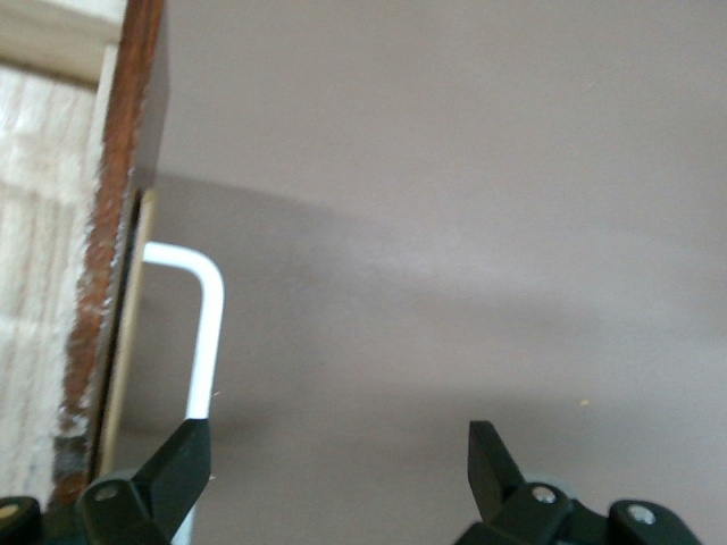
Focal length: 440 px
Euclidean distance pixel (105, 486) to the handle @ (210, 329): 7.8 inches
the handle @ (210, 329) observed depth: 11.7 inches
distance from camera to pixel (148, 479): 4.5 inches
lens-to-pixel (105, 486) distance: 4.2 inches
closer: pixel (243, 527) or pixel (460, 468): pixel (243, 527)
3D dist pixel (23, 199) to pixel (243, 527): 9.4 inches
depth to pixel (416, 506): 13.1 inches
